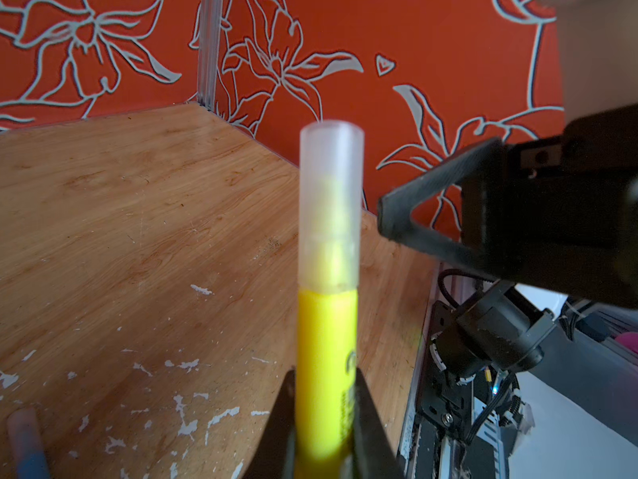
Between point [505, 80] and point [356, 193], the nearer to the camera turns out to be point [356, 193].
As far as I can tell, point [102, 402] is 24.9 centimeters from the camera.
The depth of point [438, 363] is 38.9 centimeters.
In camera coordinates, point [389, 301] has a depth of 45.1 centimeters.
Point [587, 299] is at a depth of 10.8 centimeters.
The camera sees point [57, 369] at a depth of 25.3 centimeters.
The distance of point [438, 363] from point [587, 299] is about 32.1 centimeters.
